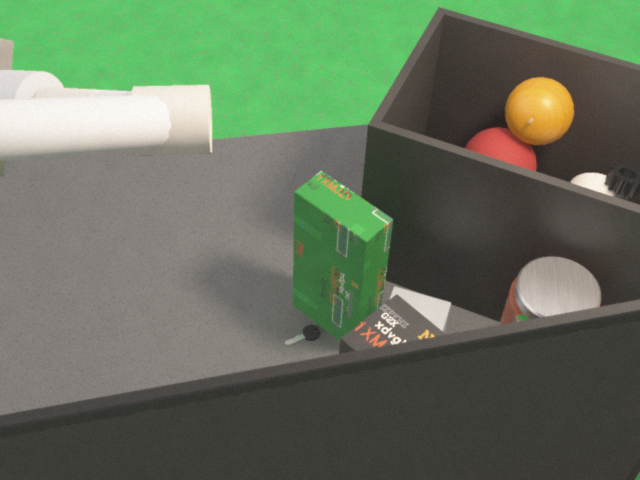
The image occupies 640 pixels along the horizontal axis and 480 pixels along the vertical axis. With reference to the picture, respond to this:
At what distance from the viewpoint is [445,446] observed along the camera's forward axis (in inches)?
23.49

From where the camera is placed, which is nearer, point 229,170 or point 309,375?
point 309,375

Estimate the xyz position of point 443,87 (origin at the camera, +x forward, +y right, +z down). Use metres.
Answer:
(1.079, 0.139, -0.172)

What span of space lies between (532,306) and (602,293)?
0.350 feet

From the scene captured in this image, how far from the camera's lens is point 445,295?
1032 millimetres

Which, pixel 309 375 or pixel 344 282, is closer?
pixel 309 375

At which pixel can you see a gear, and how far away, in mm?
(623, 180), 941 mm

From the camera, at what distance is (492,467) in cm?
63.8

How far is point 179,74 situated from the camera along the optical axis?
7.488 ft

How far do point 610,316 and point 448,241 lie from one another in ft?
1.474

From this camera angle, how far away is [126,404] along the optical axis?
0.478 metres

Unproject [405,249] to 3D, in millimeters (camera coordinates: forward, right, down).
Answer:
(1005, 90, 10)

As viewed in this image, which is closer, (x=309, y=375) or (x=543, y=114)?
(x=309, y=375)

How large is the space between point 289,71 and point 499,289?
1.413m

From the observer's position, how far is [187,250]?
1.077 metres

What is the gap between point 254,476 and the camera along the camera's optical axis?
1.863ft

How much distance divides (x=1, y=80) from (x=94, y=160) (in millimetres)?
356

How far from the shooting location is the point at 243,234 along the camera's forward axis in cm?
109.4
